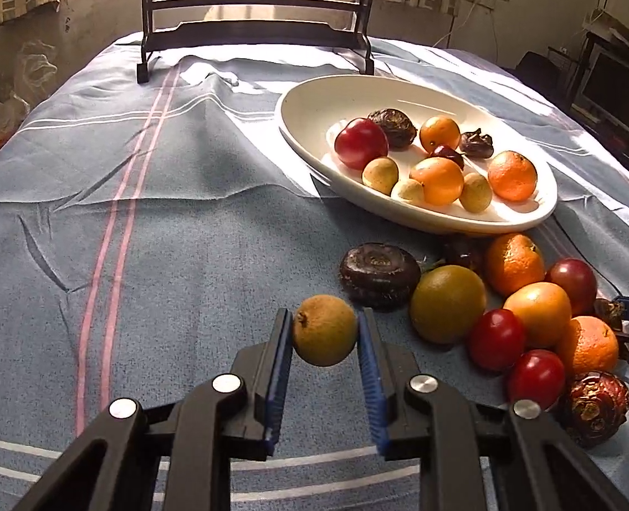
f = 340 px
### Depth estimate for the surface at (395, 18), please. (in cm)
about 99.6 centimetres

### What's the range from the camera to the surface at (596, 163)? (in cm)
about 39.2 centimetres

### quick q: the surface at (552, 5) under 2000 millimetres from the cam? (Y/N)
Y

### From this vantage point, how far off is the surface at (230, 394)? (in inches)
about 2.8 inches

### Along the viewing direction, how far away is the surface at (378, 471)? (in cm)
about 11.7 centimetres

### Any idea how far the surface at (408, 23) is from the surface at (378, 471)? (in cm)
about 134.4 centimetres

